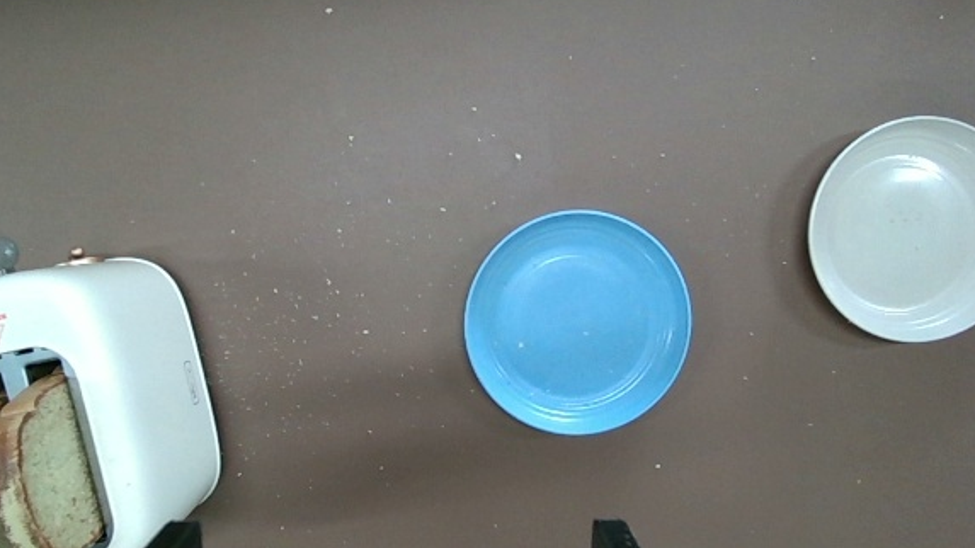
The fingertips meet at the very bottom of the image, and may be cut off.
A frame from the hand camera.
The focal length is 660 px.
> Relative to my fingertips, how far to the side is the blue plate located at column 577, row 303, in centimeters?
right by 13.1 centimeters
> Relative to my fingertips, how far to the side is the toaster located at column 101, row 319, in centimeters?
left by 22.1 centimeters
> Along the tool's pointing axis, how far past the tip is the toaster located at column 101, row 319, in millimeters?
284 millimeters
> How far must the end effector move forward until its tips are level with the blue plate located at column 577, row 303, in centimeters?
42.5 centimeters
